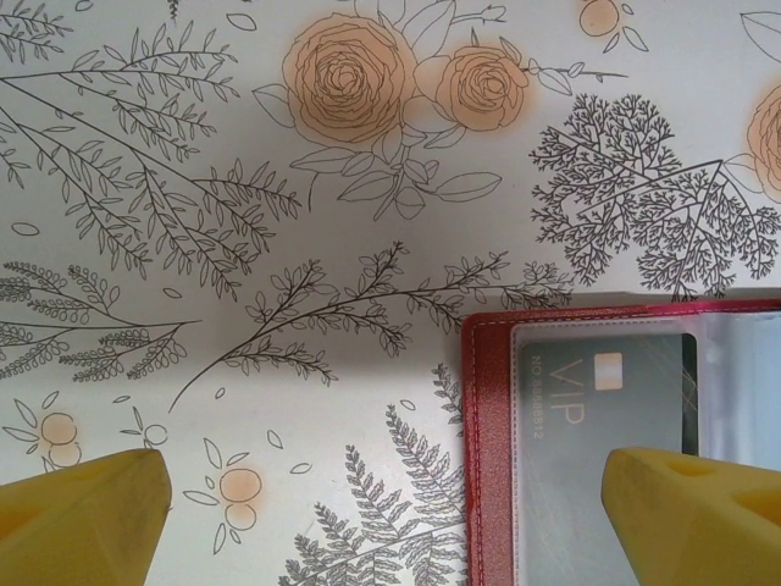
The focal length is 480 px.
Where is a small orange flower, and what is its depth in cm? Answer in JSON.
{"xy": [476, 86], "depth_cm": 14.6}
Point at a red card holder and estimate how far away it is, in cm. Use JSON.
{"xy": [486, 335], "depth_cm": 14.2}
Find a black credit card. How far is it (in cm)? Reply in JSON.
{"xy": [598, 396], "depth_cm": 14.3}
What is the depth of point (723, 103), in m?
0.15
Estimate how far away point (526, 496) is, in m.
0.14
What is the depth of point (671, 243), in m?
0.15
